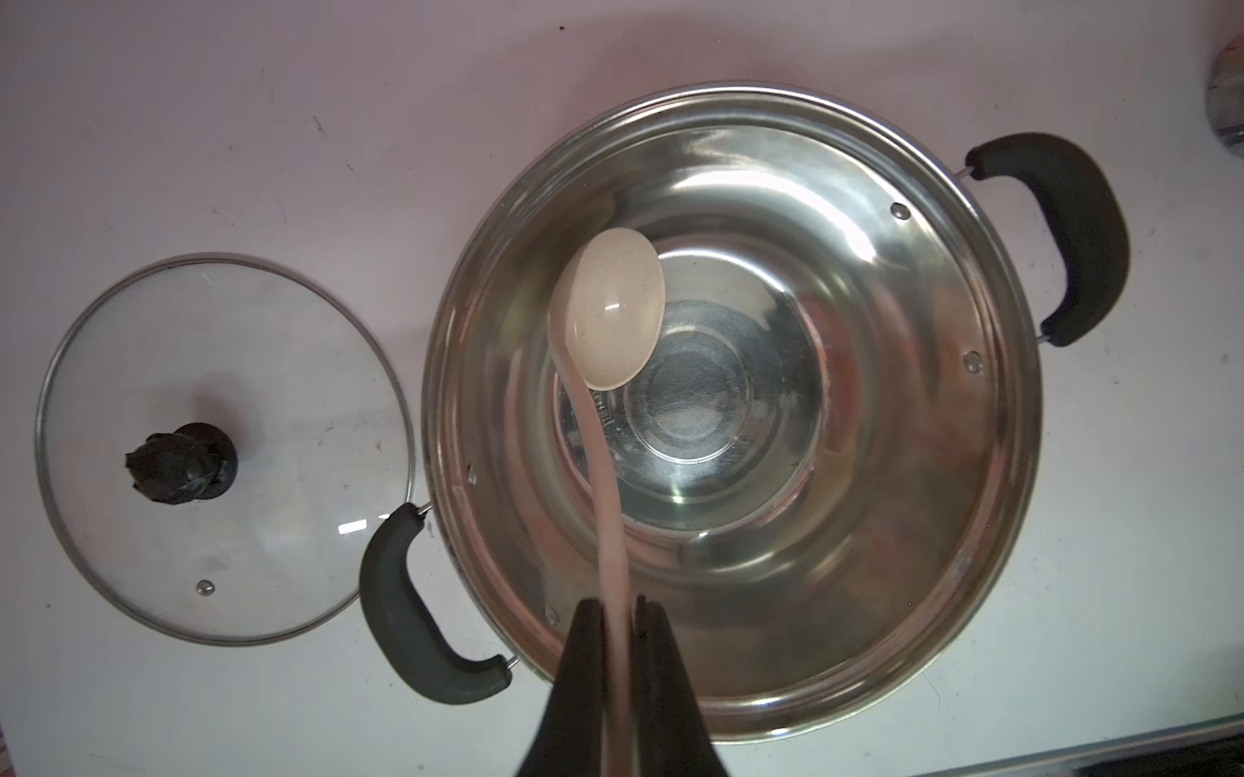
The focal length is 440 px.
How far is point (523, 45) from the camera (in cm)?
28.4
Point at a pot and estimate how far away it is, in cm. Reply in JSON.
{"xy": [943, 431], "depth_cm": 22.2}
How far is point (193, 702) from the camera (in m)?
0.313
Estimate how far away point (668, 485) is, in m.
0.303
